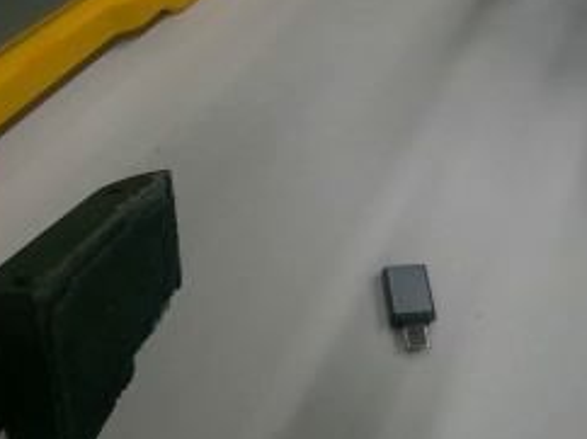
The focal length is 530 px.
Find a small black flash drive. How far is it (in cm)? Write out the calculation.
Position in the image: (403, 277)
Endpoints: (401, 264), (419, 347)
Size in pixels = sqrt((419 - 401)**2 + (347 - 264)**2) = 85 px
Physical size ~ 2.6 cm
Distance = focal length * physical size / size in pixels = 530 * 2.6 / 85 = 16.2 cm
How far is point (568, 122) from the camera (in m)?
0.235
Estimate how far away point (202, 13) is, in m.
0.238
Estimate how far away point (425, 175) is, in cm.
20.6
